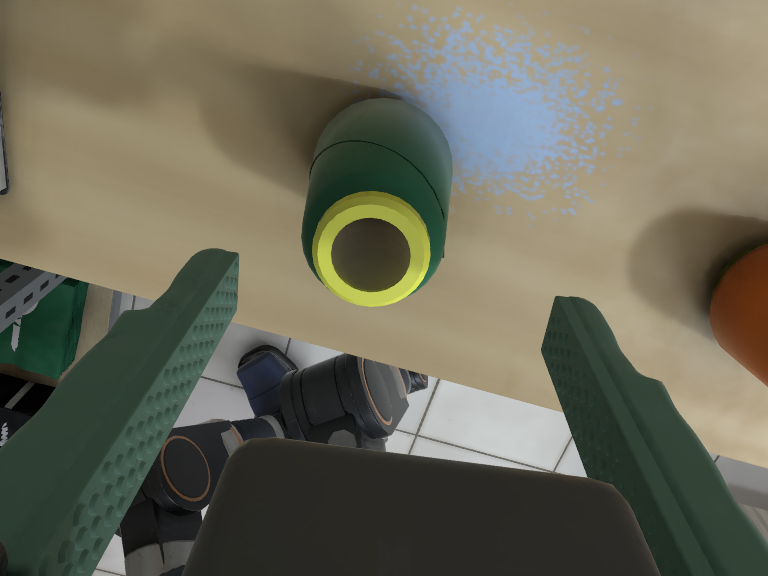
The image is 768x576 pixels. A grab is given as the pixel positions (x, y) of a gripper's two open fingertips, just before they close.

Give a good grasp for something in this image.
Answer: [[279, 187], [478, 225]]

